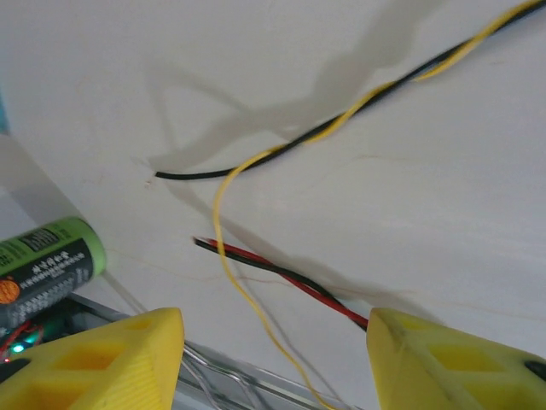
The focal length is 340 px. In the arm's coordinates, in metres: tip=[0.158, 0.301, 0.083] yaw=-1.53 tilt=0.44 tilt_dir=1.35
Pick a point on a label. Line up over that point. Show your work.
Label: at (38, 284)
Spot straight below the gripper: (339, 228)
Offset right in the picture ~ -0.166 m
Offset up in the picture ~ -0.048 m
Picture right, in the arm's axes = (cos(yaw), sin(yaw)) = (cos(-1.53), sin(-1.53)) = (0.041, -0.999)
Picture up, in the arm's axes = (-sin(yaw), cos(yaw)) = (0.999, 0.041)
Move = offset right * picture right + offset up * picture up = -0.166 * (0.041, -0.999) + (-0.048) * (0.999, 0.041) = (-0.055, 0.164) m
Target = tip + move = (0.158, 0.301) + (-0.055, 0.164) = (0.103, 0.465) m
Distance to move = sqrt((-0.055)**2 + 0.164**2) = 0.173 m
Lined up to begin with (within 0.02 m)? 0.173 >= 0.02, so no
